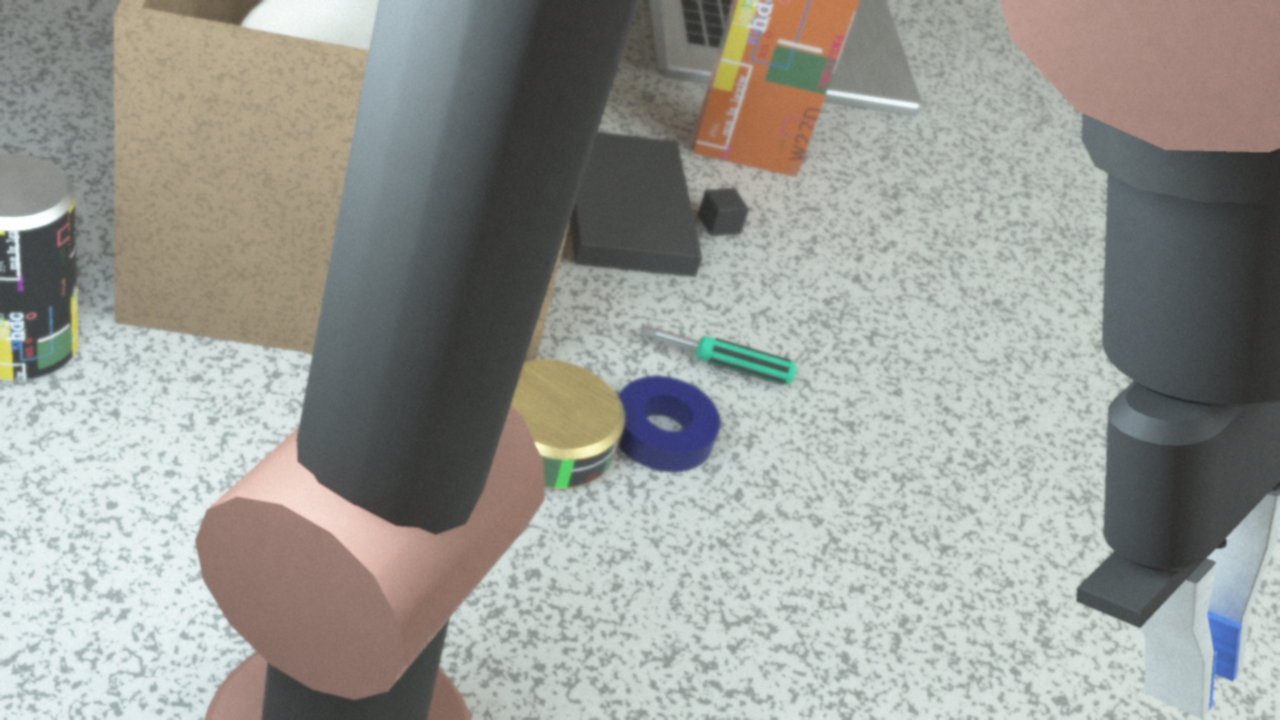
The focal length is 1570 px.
Please compare the point at (x=682, y=46) and the box @ (x=635, y=208) and say which is nearer to the camera.
The box @ (x=635, y=208)
Which has the lower depth value, the point at (x=579, y=266) or the can @ (x=569, y=420)?
The can @ (x=569, y=420)
depth from camera for the screwdriver @ (x=731, y=356)
1055 millimetres
How much farther from the camera is the point at (x=81, y=97) than the point at (x=31, y=364)?
220 millimetres
